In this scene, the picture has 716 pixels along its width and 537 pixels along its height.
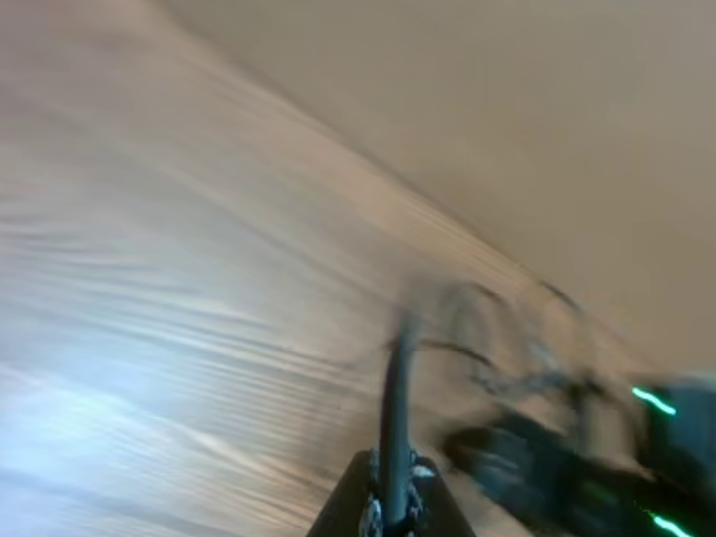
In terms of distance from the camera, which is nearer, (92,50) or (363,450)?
(92,50)

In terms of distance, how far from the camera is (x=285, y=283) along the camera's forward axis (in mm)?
625

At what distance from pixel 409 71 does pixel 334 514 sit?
0.586 m

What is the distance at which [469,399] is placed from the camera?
74.0 cm

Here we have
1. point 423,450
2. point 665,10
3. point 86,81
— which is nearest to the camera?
point 665,10

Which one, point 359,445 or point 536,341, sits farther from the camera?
point 536,341

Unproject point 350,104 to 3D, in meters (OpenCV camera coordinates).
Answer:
(-0.007, -0.185, 0.672)

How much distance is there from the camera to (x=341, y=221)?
68.5 centimetres

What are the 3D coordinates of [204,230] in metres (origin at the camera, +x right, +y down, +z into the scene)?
(-0.147, -0.037, 0.588)

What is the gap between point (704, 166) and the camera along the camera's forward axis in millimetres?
596

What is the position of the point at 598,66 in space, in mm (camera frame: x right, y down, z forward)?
(223, -188, 534)

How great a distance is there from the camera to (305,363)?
2.025 feet

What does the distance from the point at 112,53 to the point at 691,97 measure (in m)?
0.545

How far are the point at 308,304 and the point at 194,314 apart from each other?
124 millimetres

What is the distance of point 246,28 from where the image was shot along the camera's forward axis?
24.47 inches

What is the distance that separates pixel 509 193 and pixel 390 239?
0.522ft

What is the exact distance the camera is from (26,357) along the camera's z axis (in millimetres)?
479

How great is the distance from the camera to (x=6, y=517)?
1.471 ft

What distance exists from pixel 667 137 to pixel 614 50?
12.5 cm

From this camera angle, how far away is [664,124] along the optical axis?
1.857 feet

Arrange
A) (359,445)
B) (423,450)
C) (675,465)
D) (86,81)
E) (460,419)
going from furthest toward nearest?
1. (460,419)
2. (423,450)
3. (359,445)
4. (86,81)
5. (675,465)

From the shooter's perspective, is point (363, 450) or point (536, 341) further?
point (536, 341)

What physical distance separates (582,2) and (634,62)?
0.080 meters
